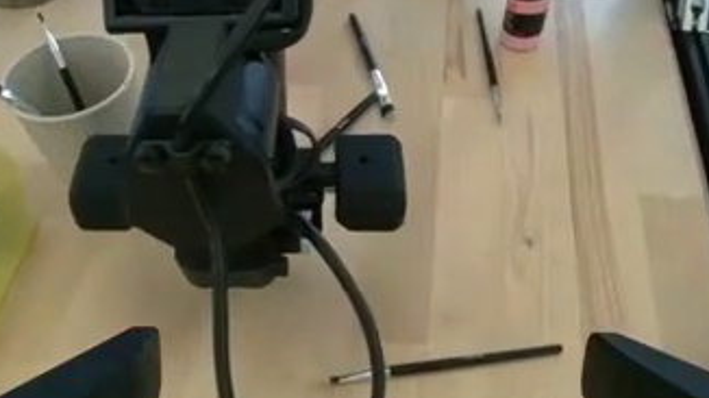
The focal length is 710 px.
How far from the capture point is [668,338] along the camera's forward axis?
0.438m

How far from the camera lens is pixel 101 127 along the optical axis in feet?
1.408

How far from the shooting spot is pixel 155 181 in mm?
259

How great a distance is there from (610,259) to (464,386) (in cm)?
13.9

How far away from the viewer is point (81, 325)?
0.441 metres

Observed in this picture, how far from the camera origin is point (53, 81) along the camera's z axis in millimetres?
463

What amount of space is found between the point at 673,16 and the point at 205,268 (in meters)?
0.518

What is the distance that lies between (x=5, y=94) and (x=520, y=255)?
342 millimetres

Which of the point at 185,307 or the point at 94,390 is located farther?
the point at 185,307

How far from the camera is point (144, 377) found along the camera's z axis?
96 mm

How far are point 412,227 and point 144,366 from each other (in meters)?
0.404

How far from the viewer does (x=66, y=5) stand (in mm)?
671

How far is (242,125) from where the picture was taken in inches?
9.96

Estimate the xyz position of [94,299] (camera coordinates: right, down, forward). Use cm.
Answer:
(-17.3, 6.7, 45.4)

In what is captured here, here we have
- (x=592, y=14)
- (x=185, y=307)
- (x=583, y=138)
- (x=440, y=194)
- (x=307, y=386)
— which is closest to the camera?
(x=307, y=386)

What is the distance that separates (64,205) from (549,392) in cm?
35.8

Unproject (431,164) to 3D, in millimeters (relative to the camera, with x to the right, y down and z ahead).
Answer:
(56, -25, 531)

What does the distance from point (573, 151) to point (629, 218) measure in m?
0.070

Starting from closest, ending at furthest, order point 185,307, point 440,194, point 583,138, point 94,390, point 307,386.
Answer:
point 94,390 → point 307,386 → point 185,307 → point 440,194 → point 583,138

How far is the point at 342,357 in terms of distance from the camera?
0.428 m

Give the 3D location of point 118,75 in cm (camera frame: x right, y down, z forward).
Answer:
(-15.7, -8.2, 46.0)

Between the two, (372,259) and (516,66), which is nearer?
(372,259)

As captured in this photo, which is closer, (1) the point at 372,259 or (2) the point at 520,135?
(1) the point at 372,259
